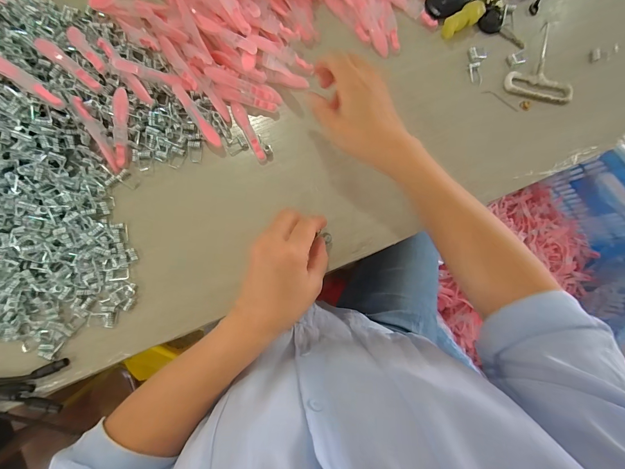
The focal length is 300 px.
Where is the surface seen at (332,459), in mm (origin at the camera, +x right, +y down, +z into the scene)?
(13, 154, 200)

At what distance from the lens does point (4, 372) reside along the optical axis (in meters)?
0.30

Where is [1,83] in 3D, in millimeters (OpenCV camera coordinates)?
(-297, -144, 286)

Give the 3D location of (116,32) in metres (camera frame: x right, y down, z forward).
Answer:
(-0.226, -0.230, 0.346)

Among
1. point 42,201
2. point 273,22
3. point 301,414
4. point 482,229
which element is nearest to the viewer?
point 301,414

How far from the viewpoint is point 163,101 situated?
13.40 inches

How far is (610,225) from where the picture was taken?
867mm

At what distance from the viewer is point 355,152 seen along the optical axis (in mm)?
283

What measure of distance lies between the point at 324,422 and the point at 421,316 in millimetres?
313

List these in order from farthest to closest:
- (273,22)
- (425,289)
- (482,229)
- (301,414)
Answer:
(425,289), (273,22), (482,229), (301,414)

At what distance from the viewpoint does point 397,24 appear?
1.200 feet

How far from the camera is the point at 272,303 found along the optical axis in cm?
24.8

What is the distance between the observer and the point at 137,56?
0.34 metres

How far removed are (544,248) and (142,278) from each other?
95.9 cm

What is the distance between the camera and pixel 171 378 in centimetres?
25.6

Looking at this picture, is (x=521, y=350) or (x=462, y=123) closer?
(x=521, y=350)

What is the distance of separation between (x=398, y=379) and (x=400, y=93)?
0.31 meters

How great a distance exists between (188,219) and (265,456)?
24.3 cm

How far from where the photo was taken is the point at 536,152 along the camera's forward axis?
1.194 feet

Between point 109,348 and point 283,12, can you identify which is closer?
point 109,348

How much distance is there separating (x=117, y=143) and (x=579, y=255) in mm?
1148

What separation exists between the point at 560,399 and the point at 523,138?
0.979ft

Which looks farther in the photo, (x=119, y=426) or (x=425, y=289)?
(x=425, y=289)
